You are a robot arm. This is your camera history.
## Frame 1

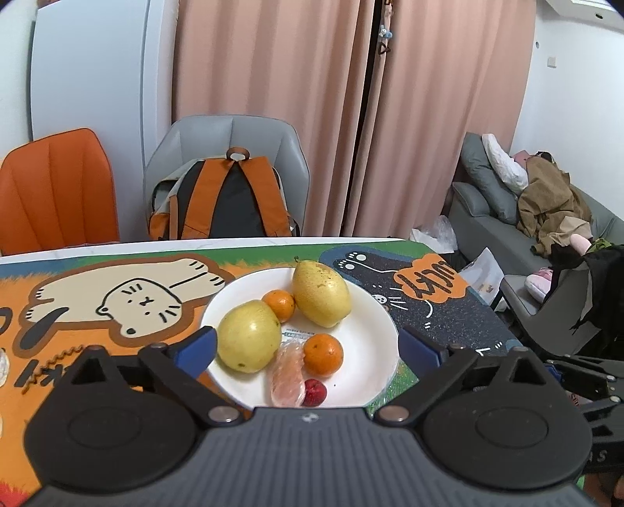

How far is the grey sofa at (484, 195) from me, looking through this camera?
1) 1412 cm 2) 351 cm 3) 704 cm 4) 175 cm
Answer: 4
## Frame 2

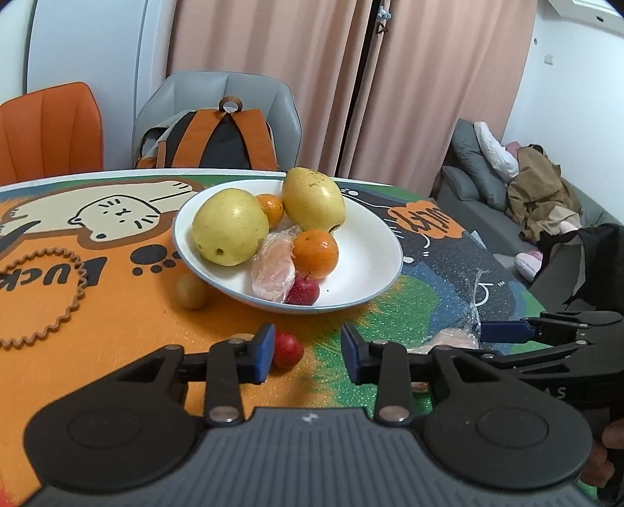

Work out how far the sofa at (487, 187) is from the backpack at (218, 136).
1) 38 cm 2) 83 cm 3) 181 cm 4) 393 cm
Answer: 3
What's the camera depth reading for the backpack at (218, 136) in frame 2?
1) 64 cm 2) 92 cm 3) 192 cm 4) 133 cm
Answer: 1
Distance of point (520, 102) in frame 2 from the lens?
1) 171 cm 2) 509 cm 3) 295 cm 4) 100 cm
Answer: 1
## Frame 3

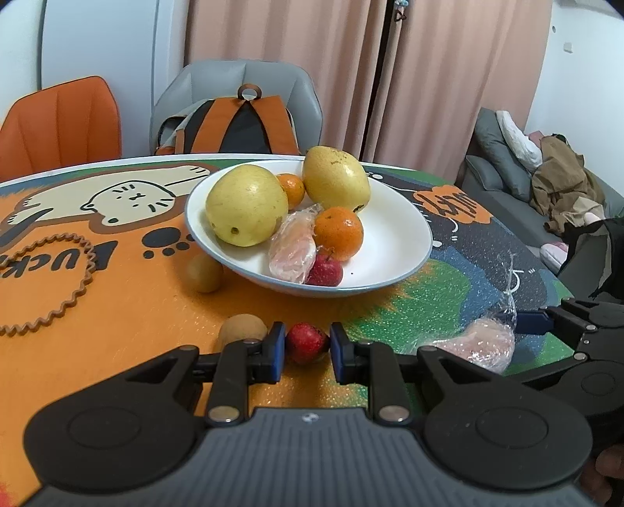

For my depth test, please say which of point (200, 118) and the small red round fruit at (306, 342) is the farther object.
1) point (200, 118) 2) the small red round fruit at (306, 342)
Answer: 1
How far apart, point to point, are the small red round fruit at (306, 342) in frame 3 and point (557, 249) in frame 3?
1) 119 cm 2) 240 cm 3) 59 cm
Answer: 1
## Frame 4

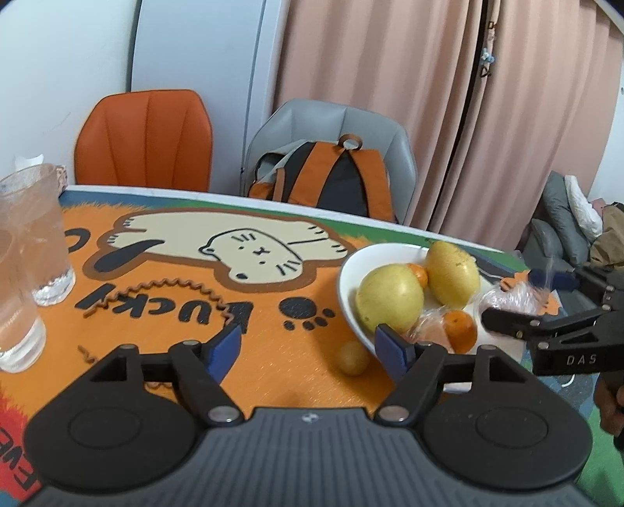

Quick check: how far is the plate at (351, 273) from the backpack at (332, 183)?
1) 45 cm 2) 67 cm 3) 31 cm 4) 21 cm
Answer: 1
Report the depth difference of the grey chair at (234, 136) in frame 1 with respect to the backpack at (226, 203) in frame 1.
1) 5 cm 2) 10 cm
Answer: 2
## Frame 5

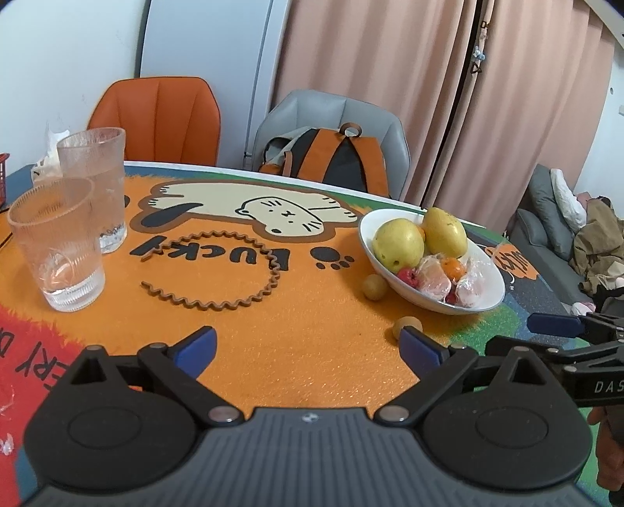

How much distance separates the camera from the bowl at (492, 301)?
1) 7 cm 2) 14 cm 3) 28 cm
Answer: 3
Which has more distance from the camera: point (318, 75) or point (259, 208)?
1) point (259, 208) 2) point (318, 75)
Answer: 2
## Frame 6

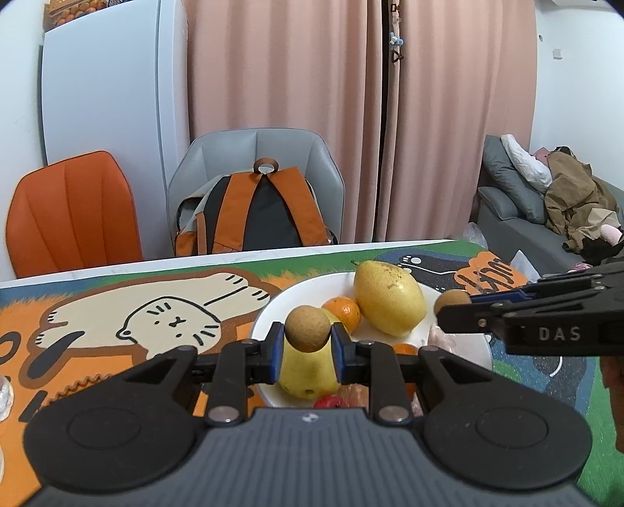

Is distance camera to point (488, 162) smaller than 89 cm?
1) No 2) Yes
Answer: 1
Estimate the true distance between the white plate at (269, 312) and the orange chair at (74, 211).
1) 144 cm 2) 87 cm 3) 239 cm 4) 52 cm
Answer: 2
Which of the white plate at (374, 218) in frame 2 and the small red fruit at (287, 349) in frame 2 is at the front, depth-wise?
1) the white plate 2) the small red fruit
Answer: 2
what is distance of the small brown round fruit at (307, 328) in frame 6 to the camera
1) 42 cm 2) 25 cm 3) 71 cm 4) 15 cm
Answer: 4
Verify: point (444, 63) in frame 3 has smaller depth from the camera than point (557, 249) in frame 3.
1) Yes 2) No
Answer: 2
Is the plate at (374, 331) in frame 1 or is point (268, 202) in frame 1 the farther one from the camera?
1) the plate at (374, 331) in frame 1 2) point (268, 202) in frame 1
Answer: 2
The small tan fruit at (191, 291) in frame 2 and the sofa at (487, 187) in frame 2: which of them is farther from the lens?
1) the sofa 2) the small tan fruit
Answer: 1
